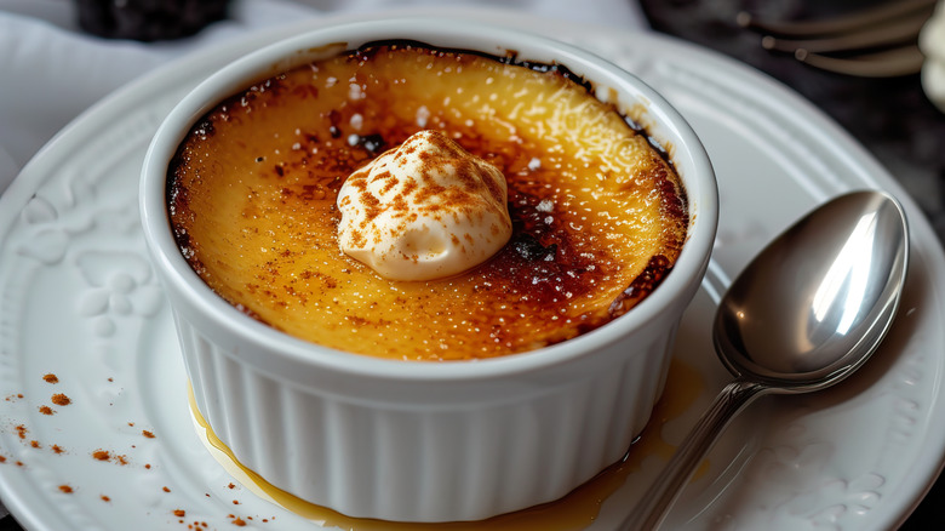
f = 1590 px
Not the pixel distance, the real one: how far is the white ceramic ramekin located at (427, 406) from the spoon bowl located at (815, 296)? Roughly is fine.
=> Estimated: 8 cm.
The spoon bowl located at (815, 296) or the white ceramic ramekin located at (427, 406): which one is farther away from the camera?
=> My answer is the spoon bowl.
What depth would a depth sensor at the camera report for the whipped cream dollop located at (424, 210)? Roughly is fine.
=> Depth: 25 cm.
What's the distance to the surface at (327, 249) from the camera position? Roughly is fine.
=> Estimated at 26 cm.
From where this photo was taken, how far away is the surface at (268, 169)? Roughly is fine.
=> The surface at (268, 169) sits about 27 cm away.
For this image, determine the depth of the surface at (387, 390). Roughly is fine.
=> The surface at (387, 390) sits about 22 cm away.
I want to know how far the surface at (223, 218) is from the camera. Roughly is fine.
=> It's about 25 cm away.
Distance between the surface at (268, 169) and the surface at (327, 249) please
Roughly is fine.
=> Looks like 2 cm.
